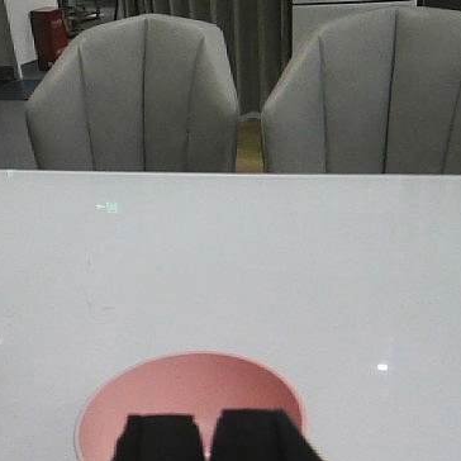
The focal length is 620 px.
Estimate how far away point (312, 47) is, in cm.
121.4
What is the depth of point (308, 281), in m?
0.625
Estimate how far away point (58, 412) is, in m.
0.476
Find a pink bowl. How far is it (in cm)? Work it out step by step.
Location: (200, 385)
Edges: (76, 431), (288, 382)
Size in the image = sqrt((288 - 76)^2 + (431 - 382)^2) = 218 px
True size ≈ 13.7 cm
Distance = focal length * true size / size in the image = 620 * 13.7 / 218 = 39.0 cm
